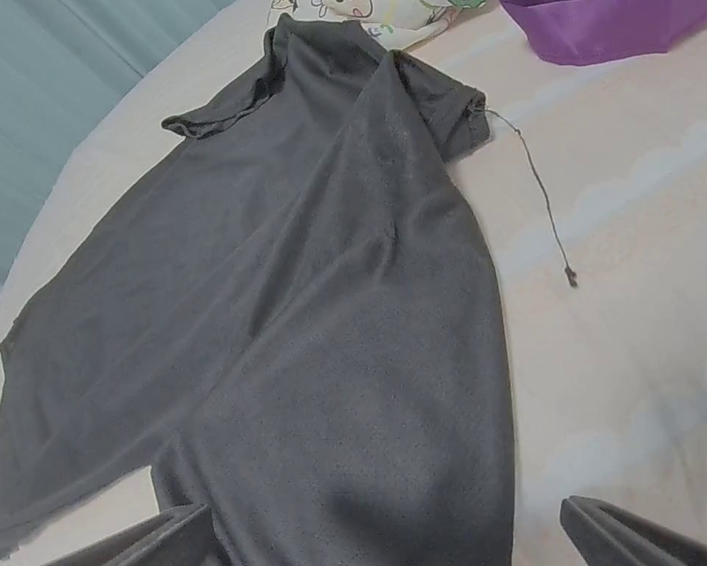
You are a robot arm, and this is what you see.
Give me the range from the camera to the spot at pixel (550, 436). (Unit: cm) Round it.

10 cm

Is the spot at pixel (346, 445) in front of the spot at pixel (249, 163), as seen from the camera?

yes

What distance separates the spot at pixel (691, 396) from the camera? (Unit: cm) Round it.

8 cm

How far does the spot at pixel (514, 250) lie from the point of view of this shot? (Unit: cm) Round it.

14 cm

Distance from the spot at pixel (550, 436) to the spot at pixel (491, 256)? (Unit: cm) Round it.

7 cm

What depth would a depth sensor at the camera report for the spot at pixel (584, 307)? (Unit: cm) Round it.

11 cm

